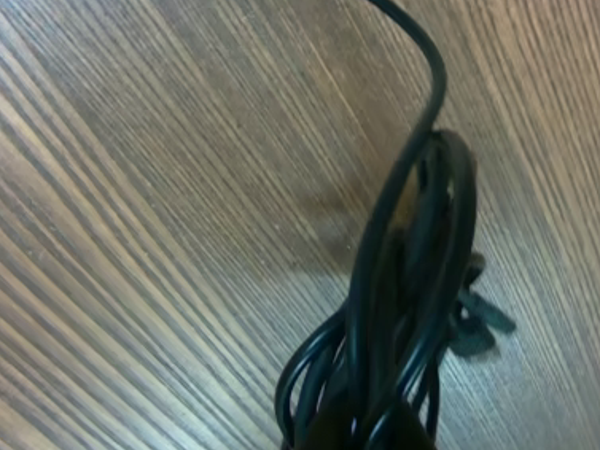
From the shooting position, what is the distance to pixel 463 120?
179mm

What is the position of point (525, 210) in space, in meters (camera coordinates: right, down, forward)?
(0.089, -0.006, 0.194)

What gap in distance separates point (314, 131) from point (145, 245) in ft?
0.237

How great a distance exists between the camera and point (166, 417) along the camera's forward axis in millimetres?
222

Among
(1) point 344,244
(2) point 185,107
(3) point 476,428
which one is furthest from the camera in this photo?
(3) point 476,428

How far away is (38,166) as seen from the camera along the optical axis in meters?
0.178

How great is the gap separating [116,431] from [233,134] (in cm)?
13.6

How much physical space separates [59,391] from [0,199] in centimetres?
8.0

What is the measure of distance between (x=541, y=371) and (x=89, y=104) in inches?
8.44

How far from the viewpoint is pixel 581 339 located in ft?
0.727

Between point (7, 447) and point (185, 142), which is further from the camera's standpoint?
point (7, 447)

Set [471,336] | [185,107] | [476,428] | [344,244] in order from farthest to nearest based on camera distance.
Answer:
[476,428] > [471,336] > [344,244] > [185,107]

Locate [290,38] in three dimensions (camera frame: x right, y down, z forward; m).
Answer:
(-0.002, -0.058, 0.166)

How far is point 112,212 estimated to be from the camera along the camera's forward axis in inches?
7.32

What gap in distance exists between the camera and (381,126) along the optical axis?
0.179 m

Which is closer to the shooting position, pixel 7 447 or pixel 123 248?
pixel 123 248

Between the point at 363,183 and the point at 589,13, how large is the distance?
0.097m

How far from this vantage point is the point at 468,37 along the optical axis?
16.8cm

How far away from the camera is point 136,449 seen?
227mm

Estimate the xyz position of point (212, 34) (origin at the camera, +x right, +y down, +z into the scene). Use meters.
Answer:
(-0.026, -0.058, 0.165)

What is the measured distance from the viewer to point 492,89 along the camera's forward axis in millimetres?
176

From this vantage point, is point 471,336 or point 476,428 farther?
point 476,428
